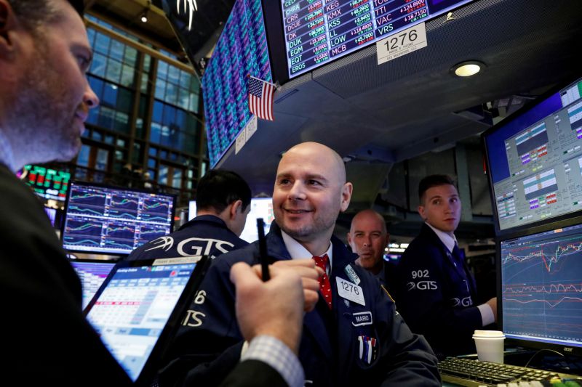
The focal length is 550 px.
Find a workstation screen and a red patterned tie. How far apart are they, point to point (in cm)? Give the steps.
Workstation screen: pixel (113, 218), depth ≈ 246.1 cm
Red patterned tie: pixel (324, 279), depth ≈ 137.5 cm
Offset across the image ≈ 89.0 cm
Depth offset = 246.1 − 137.5 = 108.6 cm
Total distance = √(offset across the image² + depth offset²) = √(89.0² + 108.6²) = 140.4 cm
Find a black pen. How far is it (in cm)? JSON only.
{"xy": [262, 249], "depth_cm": 87.4}
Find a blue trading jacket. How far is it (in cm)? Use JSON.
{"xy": [324, 330], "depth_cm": 124.4}
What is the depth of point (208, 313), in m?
1.18
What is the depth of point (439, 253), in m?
2.04
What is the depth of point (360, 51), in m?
1.79
